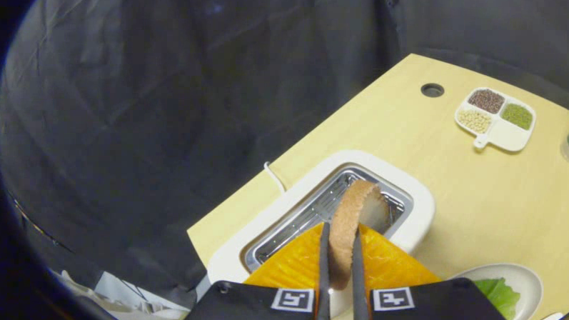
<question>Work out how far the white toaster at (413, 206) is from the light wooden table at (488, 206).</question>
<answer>22.8cm</answer>
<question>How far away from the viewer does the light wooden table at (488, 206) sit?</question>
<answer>24.4cm</answer>
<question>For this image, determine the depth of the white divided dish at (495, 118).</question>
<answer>29.4cm</answer>
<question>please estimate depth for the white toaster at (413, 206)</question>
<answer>14.9cm</answer>
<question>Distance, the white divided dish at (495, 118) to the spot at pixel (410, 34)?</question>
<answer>49.4cm</answer>
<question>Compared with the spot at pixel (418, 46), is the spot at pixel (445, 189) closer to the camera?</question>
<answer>yes</answer>
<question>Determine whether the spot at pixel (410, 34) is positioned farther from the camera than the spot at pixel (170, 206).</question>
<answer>no</answer>
